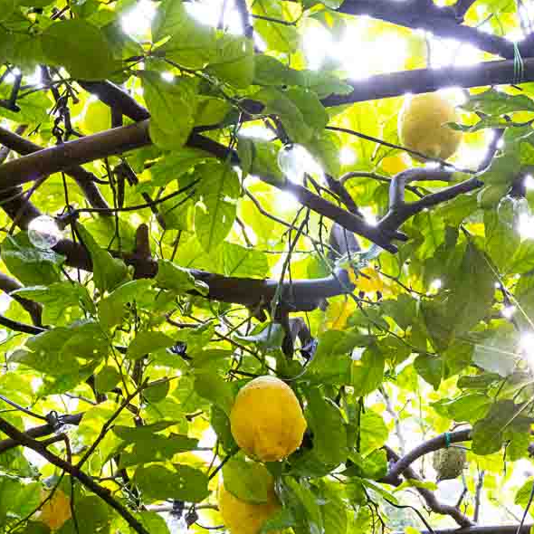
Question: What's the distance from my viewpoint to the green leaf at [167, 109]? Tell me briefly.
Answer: It's about 3.8 ft away.

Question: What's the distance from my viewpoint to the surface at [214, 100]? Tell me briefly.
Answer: It's about 4.1 ft away.

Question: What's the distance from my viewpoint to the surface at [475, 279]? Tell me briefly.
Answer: It's about 4.3 ft away.

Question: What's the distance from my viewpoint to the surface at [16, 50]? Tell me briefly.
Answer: It's about 3.7 ft away.

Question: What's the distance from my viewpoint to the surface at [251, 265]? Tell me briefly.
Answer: It's about 5.3 ft away.

